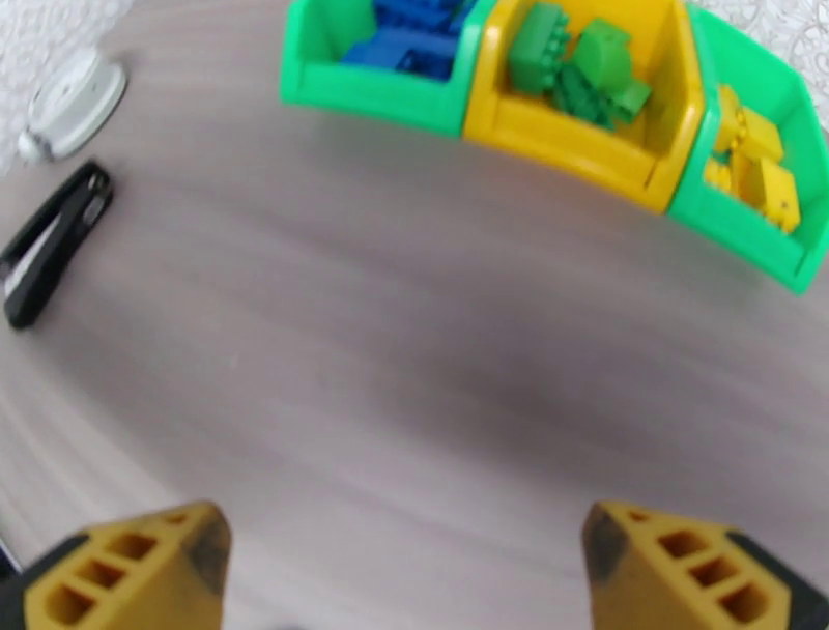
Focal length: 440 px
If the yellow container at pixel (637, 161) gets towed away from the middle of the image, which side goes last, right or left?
Left.

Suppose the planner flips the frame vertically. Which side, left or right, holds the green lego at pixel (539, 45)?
Right.

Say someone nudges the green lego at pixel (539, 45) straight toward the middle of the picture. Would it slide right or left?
Left.

